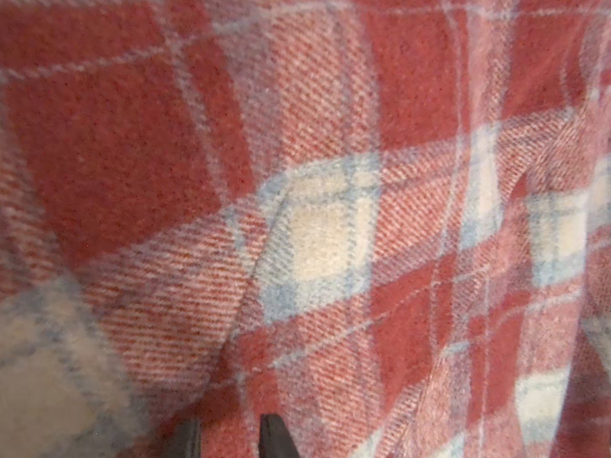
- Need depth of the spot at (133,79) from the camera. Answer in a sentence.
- It's 6.9 cm away.
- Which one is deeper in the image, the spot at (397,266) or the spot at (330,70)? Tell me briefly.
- Probably the spot at (397,266).
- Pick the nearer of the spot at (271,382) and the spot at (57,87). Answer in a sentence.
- The spot at (57,87) is nearer.
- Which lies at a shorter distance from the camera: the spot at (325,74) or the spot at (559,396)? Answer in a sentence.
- The spot at (325,74) is in front.
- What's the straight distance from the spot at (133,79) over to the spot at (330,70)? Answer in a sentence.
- It comes to 4.7 cm.
